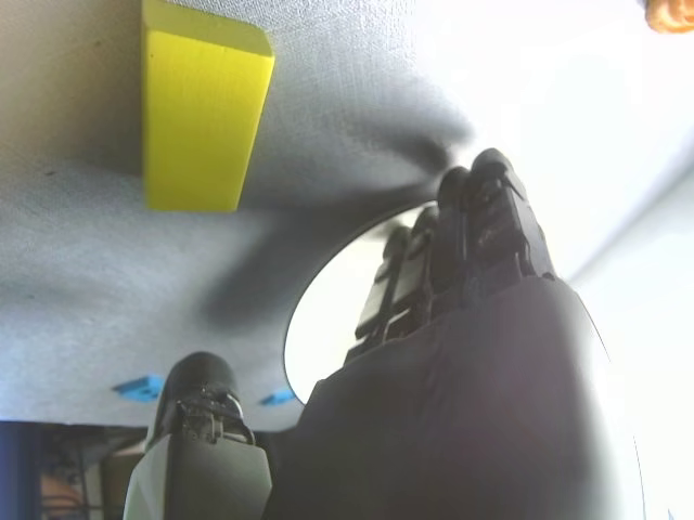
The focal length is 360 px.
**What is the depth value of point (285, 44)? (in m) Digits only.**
0.107

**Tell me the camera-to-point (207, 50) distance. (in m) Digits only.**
0.084

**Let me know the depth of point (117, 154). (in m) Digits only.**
0.115

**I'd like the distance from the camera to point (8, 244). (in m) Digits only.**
0.125

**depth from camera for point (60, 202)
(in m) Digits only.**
0.119

